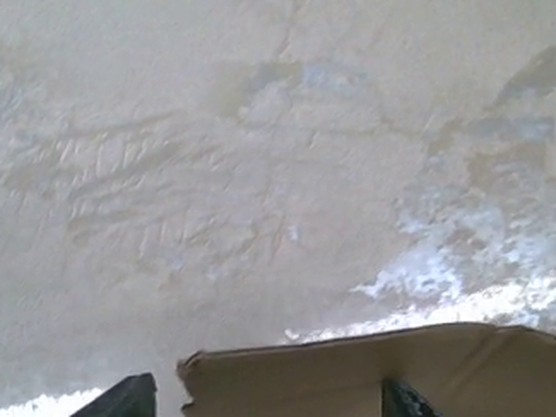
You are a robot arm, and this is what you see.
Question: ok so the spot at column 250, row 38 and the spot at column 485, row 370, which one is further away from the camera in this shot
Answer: The spot at column 250, row 38

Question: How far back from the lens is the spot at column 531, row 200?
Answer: Approximately 22.5 cm

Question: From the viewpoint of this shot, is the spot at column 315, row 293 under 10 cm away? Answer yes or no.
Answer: No

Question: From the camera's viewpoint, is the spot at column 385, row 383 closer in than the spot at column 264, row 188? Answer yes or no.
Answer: Yes

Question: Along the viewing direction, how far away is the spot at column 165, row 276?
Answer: Approximately 21.5 cm

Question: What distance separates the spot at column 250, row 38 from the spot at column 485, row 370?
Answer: Approximately 14.7 cm

